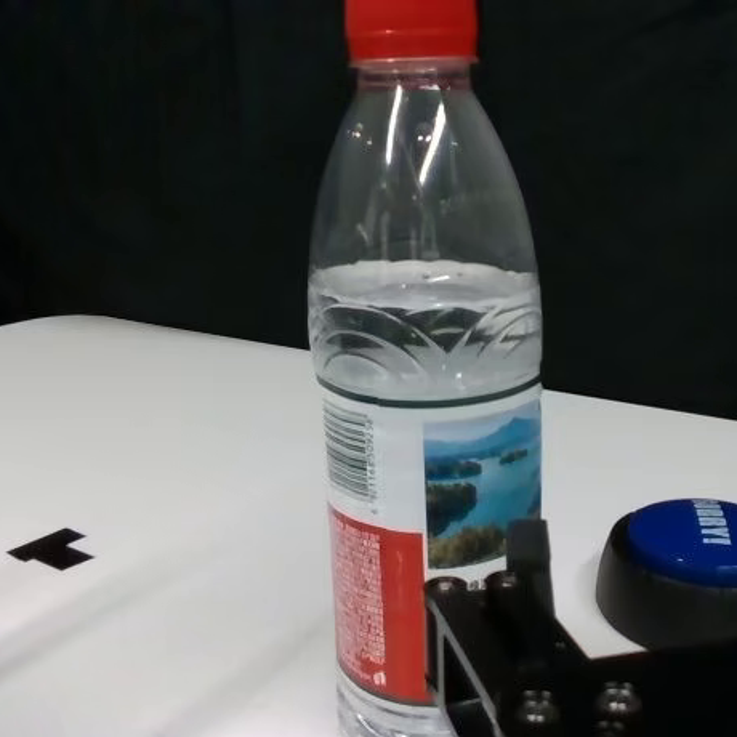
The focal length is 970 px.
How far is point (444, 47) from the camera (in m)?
0.23
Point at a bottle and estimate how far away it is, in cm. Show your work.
Location: (422, 284)
Edges: (323, 386), (537, 378)
Size in pixels = sqrt((537 - 323)^2 + (386 - 378)^2) = 214 px
Actual size: about 5.7 cm
Distance from the camera = focal length * actual size / size in pixels = 970 * 5.7 / 214 = 25.8 cm
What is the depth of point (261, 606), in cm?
39.3
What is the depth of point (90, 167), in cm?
78.1
